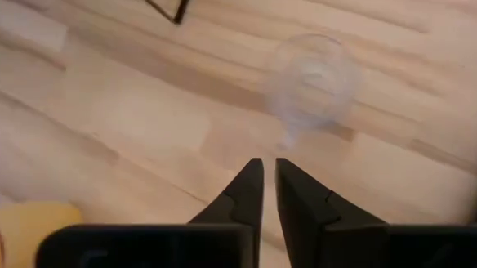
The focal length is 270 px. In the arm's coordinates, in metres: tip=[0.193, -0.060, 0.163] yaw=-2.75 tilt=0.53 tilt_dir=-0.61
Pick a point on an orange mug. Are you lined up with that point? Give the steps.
Orange mug: at (23, 222)
Going straight down, the gripper lands at: (309, 153)
Gap right in the picture ≈ -0.294 m
Gap up in the picture ≈ -0.075 m
Picture right, in the arm's axes = (cos(yaw), sin(yaw)) = (cos(-2.75), sin(-2.75)) = (-0.924, -0.382)
Picture up, in the arm's axes = (-sin(yaw), cos(yaw)) = (0.382, -0.924)
Move = gap right × picture right + gap up × picture up = -0.294 × (-0.924, -0.382) + (-0.075) × (0.382, -0.924) = (0.243, 0.182) m
Target = tip + move = (0.193, -0.060) + (0.243, 0.182) = (0.436, 0.122) m
Length of the move = √(0.243² + 0.182²) = 0.304 m
Lined up (within 0.02 m)? 0.304 ≥ 0.02, so no
